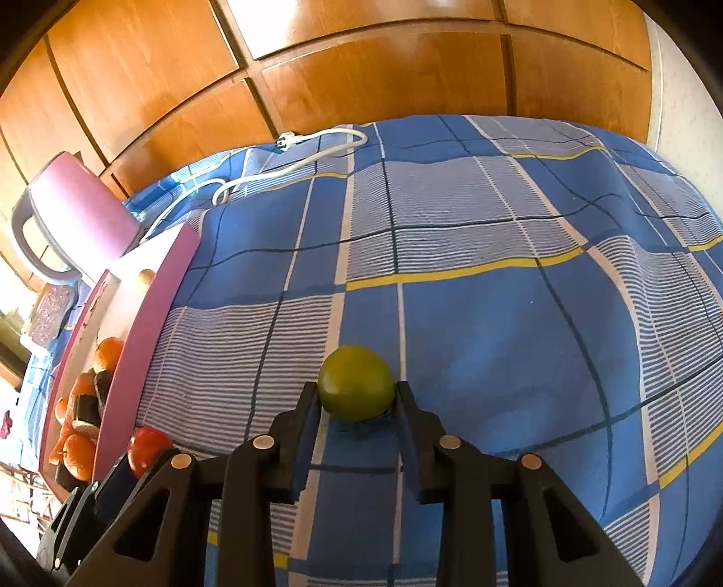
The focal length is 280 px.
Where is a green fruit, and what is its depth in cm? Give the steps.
Position in the image: (356, 383)
Opposite edges: (318, 380), (396, 389)
Span in pixels = √((396 - 318)² + (389 - 380)²) = 79 px
True span ≈ 3.2 cm
Distance from the camera = focal length × true span / span in pixels = 280 × 3.2 / 79 = 11.3 cm
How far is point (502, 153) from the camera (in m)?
0.23
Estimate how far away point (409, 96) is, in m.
0.32
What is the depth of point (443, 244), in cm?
17.6
